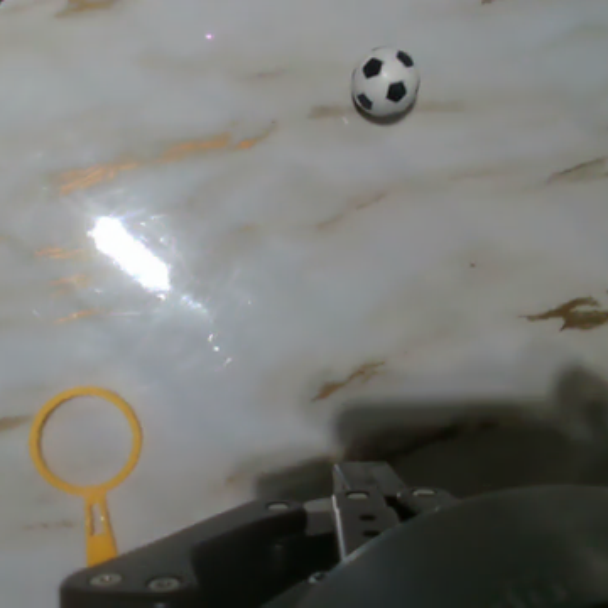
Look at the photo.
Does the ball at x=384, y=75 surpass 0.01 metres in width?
yes

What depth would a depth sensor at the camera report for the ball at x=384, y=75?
0.397 metres

